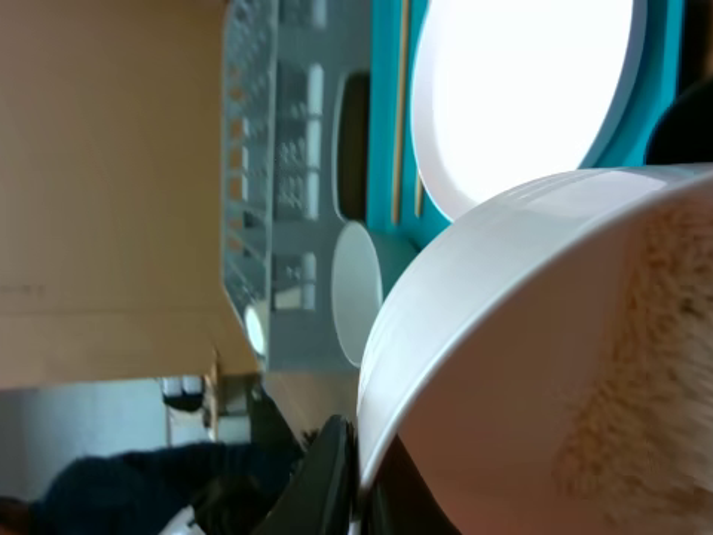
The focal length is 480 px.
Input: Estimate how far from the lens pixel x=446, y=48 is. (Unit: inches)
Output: 13.0 in
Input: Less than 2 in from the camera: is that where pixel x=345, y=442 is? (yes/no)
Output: no
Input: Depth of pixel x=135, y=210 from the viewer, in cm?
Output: 96.8 cm
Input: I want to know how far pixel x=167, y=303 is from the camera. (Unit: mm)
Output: 1008 mm
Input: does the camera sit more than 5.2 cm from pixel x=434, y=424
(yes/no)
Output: yes
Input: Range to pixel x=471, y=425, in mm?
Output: 129 mm
